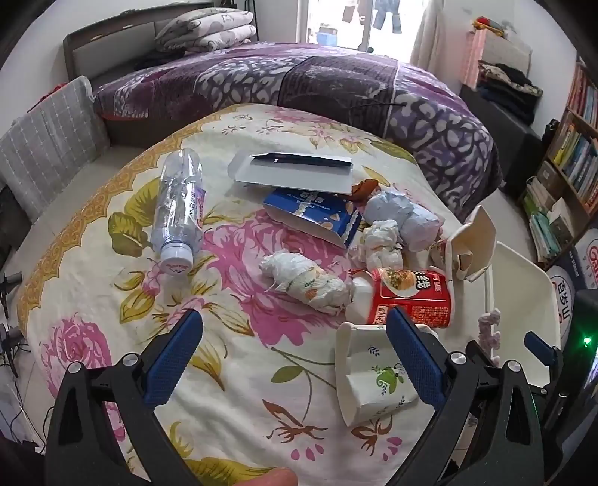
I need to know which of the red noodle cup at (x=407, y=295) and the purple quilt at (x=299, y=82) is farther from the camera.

It would be the purple quilt.

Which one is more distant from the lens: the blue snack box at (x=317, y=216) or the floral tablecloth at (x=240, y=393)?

Looks like the blue snack box.

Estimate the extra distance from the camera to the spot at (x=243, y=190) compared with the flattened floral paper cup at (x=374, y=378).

The spot at (x=243, y=190) is 148 millimeters farther back.

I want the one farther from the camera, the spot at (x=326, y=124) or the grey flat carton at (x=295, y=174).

The spot at (x=326, y=124) is the more distant one.

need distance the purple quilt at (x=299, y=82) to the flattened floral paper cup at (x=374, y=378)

My estimate is 568 millimeters.

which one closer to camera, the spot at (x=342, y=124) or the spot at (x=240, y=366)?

Pretty sure it's the spot at (x=240, y=366).

